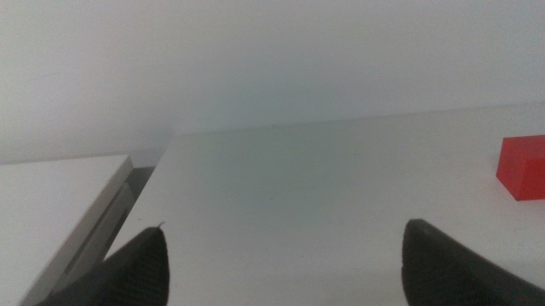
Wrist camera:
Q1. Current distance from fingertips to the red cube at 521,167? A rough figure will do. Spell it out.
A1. thirty-seven centimetres

